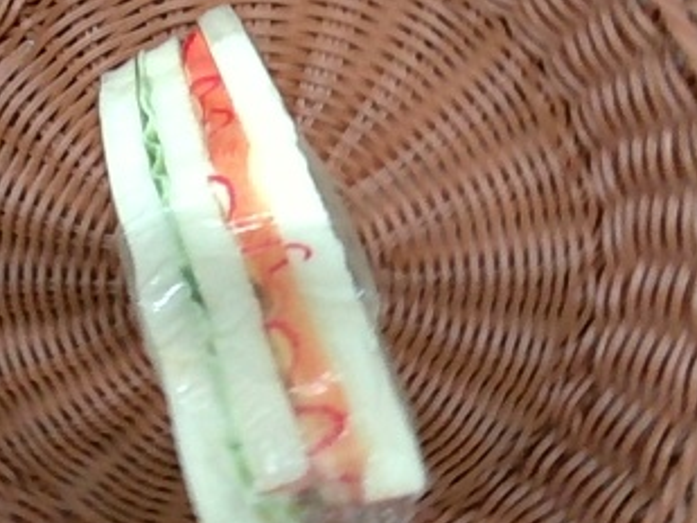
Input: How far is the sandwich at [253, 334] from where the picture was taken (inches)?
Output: 7.4 in
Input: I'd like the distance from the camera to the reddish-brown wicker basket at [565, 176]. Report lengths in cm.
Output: 28.6 cm
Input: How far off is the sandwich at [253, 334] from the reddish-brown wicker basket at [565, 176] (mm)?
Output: 139 mm
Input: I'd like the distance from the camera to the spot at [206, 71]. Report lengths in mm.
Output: 222 mm
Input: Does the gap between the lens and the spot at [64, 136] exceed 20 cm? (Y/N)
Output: Y
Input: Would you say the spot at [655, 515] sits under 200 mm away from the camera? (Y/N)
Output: N
